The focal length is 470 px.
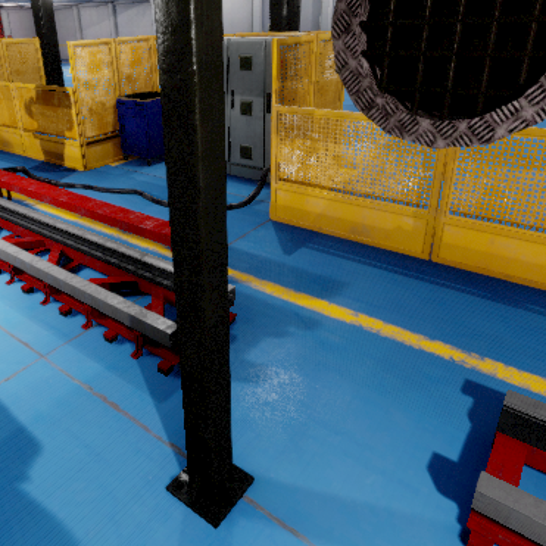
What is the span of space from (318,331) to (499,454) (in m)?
1.59

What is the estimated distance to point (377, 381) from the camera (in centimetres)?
374

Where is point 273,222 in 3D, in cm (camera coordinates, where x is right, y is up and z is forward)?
(-4, 69, 621)

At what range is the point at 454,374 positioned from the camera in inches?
152

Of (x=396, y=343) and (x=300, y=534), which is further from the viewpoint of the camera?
(x=396, y=343)

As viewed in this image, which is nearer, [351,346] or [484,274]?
[351,346]

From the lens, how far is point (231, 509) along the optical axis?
2.77 m

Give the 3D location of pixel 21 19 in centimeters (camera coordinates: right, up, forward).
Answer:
(-1887, 1904, 3094)

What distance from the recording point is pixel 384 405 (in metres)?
3.54

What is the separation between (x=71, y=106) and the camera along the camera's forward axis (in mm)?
7580

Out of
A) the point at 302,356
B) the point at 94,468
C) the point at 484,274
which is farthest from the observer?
the point at 484,274

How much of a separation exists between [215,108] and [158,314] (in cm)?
258

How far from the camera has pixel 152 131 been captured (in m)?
8.12

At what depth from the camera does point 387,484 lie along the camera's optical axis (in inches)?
118

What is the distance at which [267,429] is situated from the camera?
10.8ft

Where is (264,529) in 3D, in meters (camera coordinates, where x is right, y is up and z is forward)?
(-0.08, -1.33, 2.70)

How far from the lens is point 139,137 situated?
27.1 feet

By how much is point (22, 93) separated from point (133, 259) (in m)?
5.95

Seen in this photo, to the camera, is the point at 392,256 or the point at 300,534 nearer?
the point at 300,534

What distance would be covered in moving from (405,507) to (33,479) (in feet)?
7.02

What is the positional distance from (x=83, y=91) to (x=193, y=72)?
708 cm

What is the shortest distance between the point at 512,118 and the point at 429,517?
2.39 m

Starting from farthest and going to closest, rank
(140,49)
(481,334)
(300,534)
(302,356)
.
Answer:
(140,49), (481,334), (302,356), (300,534)
